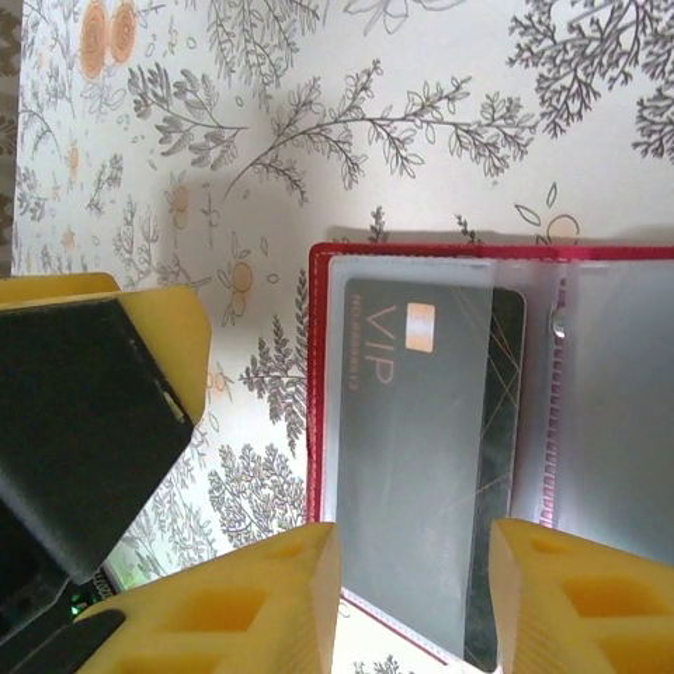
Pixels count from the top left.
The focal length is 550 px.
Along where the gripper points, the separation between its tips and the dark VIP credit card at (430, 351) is 5.3 cm.
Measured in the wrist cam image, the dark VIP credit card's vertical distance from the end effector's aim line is 1.0 cm up.
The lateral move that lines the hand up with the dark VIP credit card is 0.5 cm to the right.
